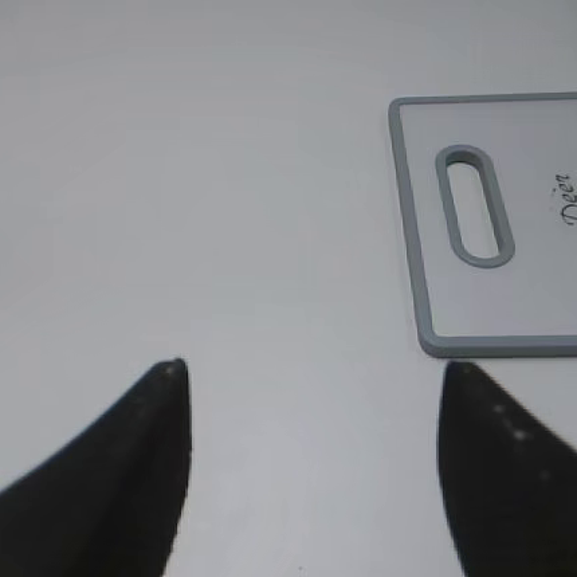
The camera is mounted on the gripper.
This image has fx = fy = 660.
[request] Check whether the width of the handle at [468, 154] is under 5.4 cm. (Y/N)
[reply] Y
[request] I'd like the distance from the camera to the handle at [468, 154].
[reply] 47.4 cm
